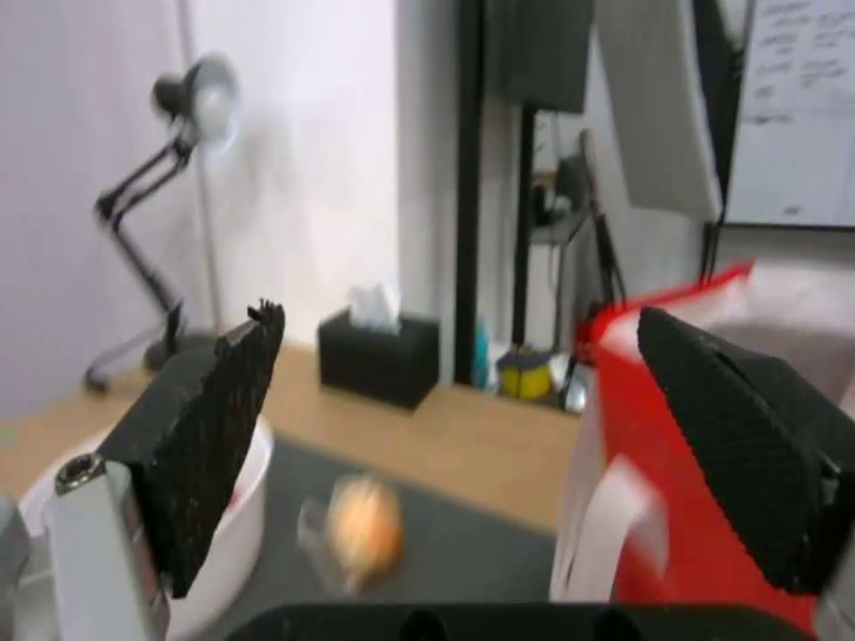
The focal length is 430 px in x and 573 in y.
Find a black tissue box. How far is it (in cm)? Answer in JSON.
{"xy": [393, 368], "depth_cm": 75.8}
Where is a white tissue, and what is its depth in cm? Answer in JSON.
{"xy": [375, 305], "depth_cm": 80.2}
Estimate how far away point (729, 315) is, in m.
0.280
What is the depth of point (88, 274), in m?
1.008
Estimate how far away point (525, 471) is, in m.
0.633
